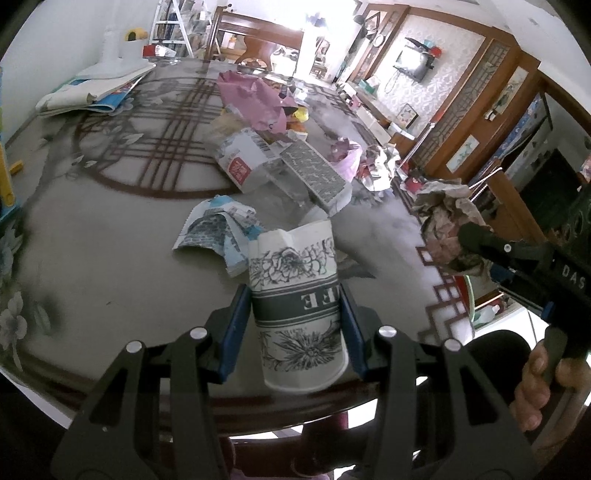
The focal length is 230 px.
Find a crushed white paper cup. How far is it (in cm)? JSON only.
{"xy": [296, 295], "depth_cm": 9.9}
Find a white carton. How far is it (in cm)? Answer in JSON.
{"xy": [244, 163], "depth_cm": 21.6}
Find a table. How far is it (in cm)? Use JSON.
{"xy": [111, 266], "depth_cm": 14.7}
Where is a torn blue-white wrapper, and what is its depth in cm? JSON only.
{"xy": [218, 225], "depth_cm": 18.6}
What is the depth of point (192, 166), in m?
0.251
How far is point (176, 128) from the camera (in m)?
0.285
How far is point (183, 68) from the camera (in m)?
0.458
